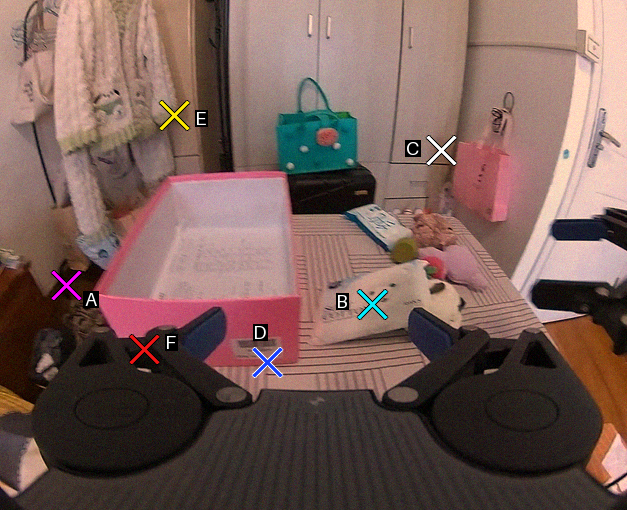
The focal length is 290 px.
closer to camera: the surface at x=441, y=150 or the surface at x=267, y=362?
The surface at x=267, y=362.
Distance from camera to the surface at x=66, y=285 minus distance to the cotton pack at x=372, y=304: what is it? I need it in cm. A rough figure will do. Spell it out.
Eighty-one centimetres.
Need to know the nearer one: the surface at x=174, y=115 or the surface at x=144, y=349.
The surface at x=144, y=349.
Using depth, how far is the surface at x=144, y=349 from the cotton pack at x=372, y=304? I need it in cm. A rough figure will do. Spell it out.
Twenty-eight centimetres.
